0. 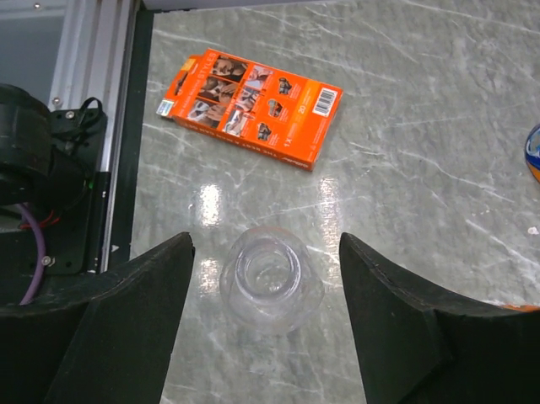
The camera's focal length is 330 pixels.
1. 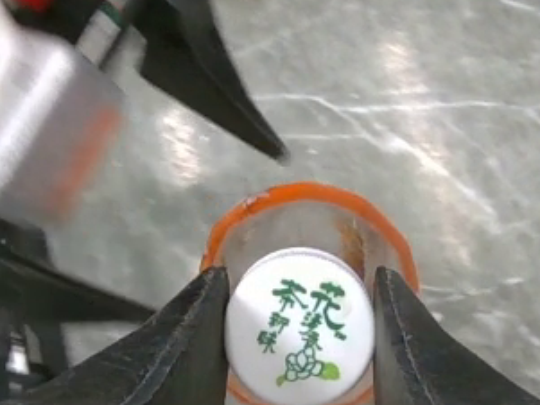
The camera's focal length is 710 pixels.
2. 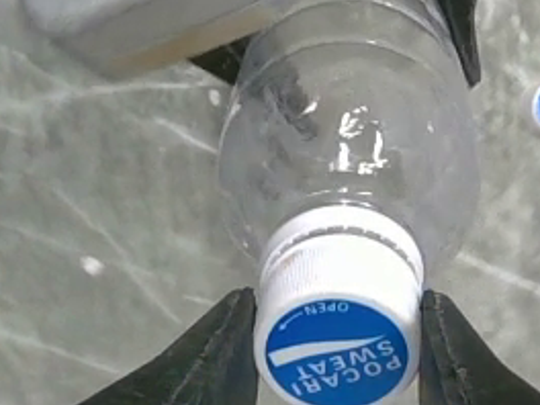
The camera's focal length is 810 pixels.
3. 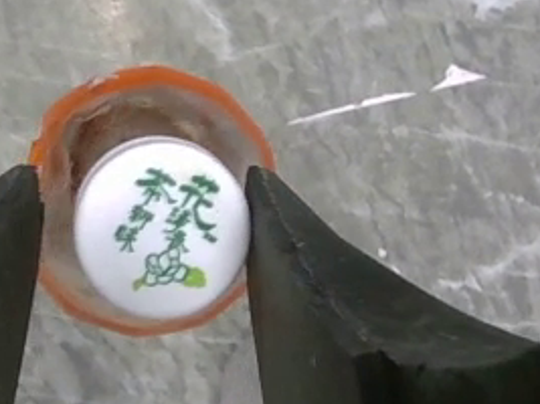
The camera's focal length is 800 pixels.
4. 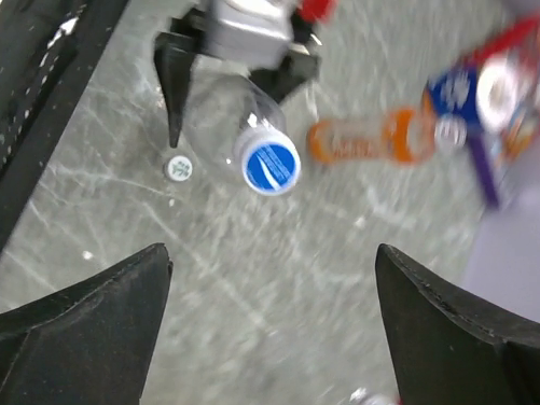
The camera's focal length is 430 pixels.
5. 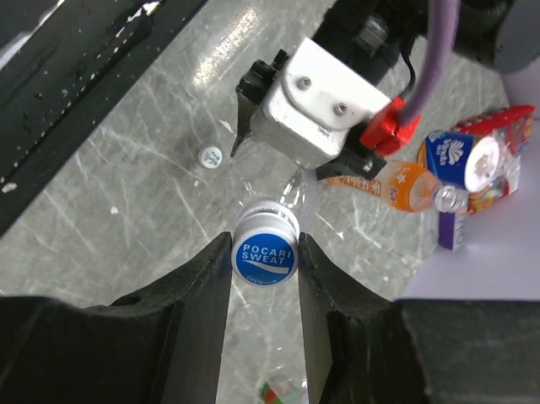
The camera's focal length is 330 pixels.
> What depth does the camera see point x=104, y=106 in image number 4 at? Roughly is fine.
18 in
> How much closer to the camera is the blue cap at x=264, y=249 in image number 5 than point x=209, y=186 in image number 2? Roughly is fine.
12 in
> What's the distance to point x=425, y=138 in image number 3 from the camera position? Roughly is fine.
15 in
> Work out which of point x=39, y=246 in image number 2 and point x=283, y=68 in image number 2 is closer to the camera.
point x=283, y=68 in image number 2
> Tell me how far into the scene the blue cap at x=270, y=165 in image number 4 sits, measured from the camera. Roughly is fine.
8 in
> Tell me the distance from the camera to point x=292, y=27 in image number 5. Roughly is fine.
18 in
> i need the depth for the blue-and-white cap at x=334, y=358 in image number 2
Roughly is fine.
5 in
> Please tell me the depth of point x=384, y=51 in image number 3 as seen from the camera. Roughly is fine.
15 in
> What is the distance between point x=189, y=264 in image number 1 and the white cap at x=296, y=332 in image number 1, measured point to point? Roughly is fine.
15 in
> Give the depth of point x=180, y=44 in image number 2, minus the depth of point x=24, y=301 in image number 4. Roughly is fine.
-11 in
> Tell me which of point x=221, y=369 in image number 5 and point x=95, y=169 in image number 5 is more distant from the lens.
point x=221, y=369 in image number 5
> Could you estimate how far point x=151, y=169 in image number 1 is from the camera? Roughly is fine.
21 in
